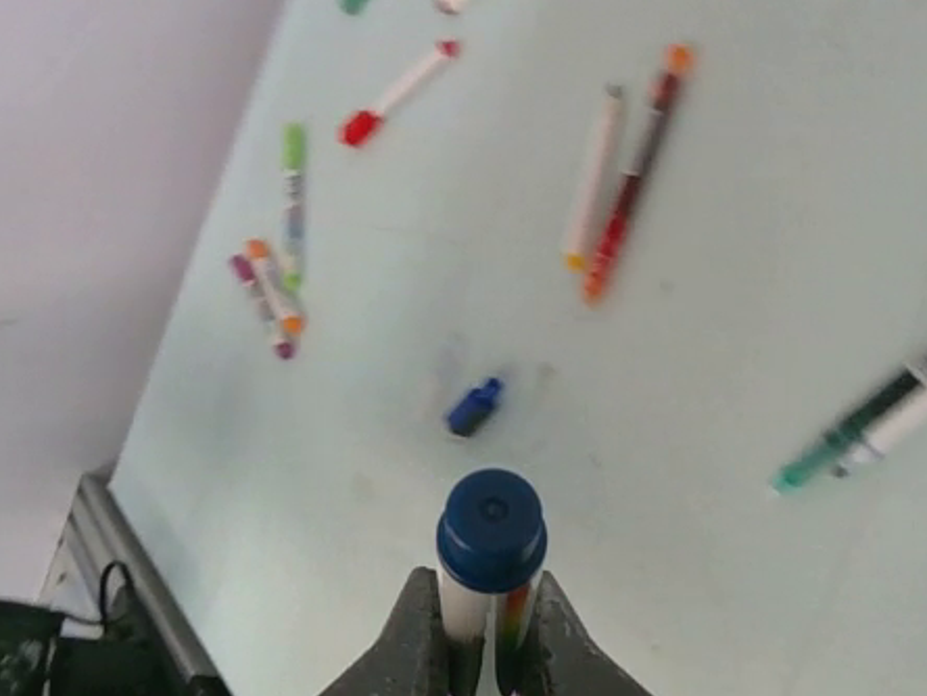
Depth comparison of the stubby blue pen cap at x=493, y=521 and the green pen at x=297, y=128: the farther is the green pen.
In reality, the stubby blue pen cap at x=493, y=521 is 0.5 in wide.
